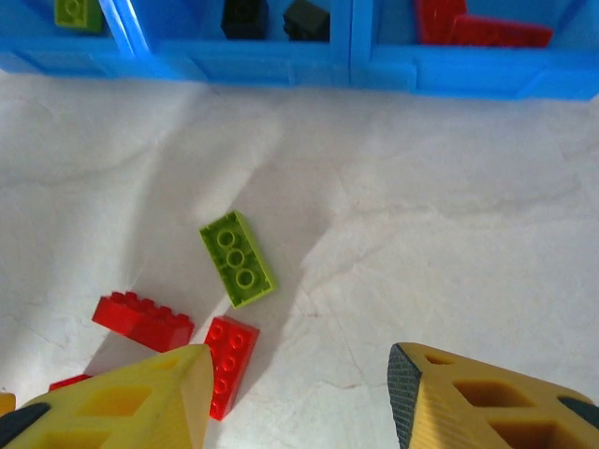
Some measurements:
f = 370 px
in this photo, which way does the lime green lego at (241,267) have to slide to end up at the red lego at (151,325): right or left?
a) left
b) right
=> a)
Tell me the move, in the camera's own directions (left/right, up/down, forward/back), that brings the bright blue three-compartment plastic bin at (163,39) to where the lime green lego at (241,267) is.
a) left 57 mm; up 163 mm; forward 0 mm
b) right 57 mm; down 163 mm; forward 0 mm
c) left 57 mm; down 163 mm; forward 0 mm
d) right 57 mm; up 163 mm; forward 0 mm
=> b)
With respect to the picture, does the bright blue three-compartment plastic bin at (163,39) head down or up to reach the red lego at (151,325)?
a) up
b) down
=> b)
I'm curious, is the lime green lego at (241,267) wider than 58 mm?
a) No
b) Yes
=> a)
